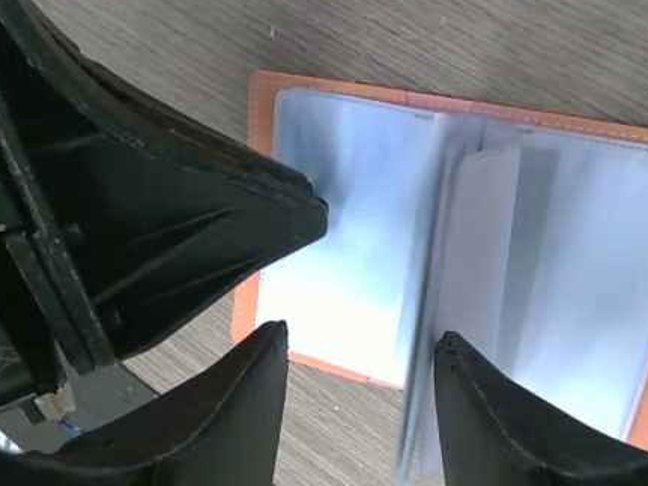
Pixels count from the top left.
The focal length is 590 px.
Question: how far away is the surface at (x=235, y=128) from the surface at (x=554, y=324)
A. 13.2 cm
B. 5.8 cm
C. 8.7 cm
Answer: A

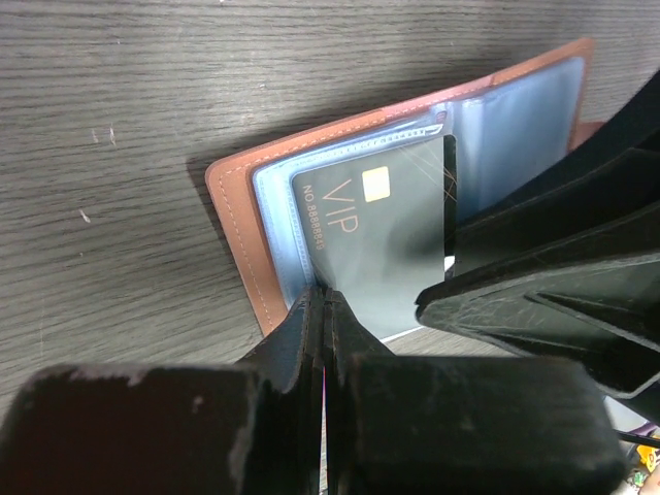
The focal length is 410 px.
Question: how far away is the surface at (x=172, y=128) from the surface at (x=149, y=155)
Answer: 1.0 cm

